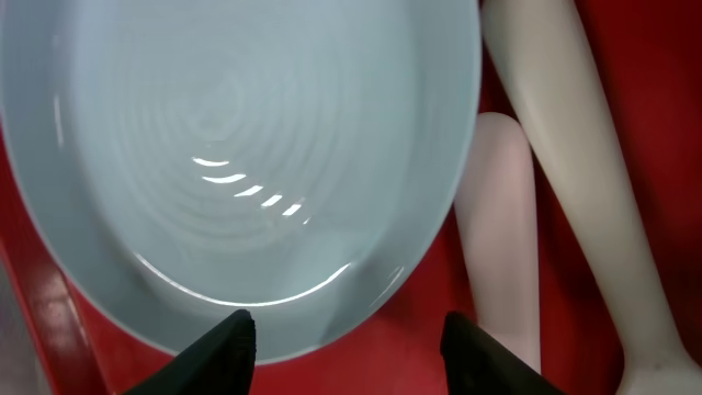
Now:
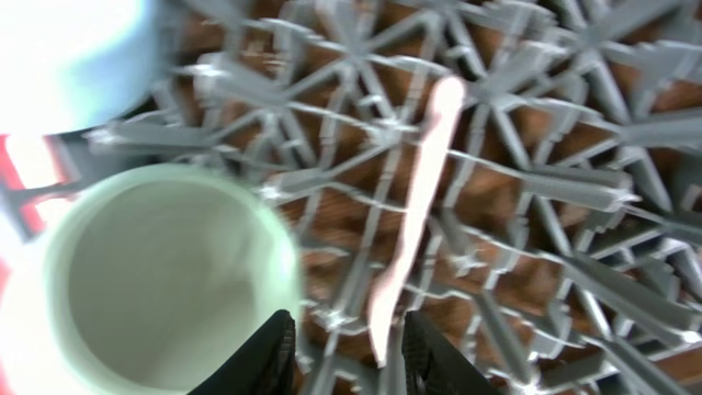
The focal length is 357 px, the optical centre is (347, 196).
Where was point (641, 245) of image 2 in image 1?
out of view
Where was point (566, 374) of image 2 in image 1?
out of view
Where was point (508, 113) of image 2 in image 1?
out of view
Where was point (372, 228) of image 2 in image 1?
out of view
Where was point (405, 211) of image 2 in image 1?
out of view
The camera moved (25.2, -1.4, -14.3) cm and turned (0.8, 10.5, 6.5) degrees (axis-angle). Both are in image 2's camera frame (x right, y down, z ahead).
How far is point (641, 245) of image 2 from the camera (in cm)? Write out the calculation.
In image 1: out of view, so can't triangulate
Estimated depth ≈ 18.8 cm
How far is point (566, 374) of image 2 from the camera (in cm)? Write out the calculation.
In image 1: out of view, so can't triangulate
Estimated depth ≈ 20.1 cm
